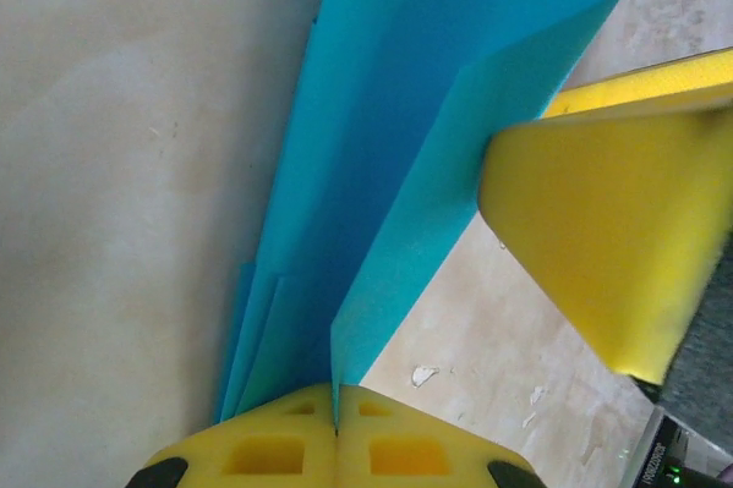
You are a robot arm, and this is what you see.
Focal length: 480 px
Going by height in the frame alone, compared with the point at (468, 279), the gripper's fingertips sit lower.
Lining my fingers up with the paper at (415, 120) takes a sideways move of 13 millimeters right.
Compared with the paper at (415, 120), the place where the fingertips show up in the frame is lower.
